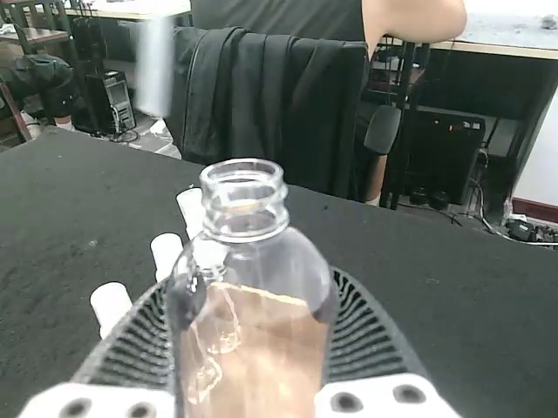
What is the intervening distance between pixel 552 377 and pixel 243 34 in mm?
569

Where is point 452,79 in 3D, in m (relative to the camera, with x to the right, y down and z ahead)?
(0.788, -0.548, 1.751)

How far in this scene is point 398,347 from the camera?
3.49 inches

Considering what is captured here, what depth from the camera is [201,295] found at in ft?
0.340

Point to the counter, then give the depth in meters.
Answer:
(452, 260), 0.393 meters

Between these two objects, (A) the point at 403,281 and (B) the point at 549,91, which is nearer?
(A) the point at 403,281

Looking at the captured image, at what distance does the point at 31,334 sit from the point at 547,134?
1937 mm

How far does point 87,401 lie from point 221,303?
0.037 meters

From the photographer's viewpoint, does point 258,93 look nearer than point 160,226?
No

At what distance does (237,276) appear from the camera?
0.102 meters

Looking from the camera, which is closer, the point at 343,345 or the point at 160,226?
the point at 343,345

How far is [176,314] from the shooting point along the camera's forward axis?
0.344 ft

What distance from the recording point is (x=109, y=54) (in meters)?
2.125

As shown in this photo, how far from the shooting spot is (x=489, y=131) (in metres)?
1.828

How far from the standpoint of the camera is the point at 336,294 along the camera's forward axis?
4.29 inches

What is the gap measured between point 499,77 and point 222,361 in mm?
1953

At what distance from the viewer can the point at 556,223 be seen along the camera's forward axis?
177.1 cm

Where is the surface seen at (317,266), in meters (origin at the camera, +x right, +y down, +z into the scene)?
(0.012, 0.018, 0.111)
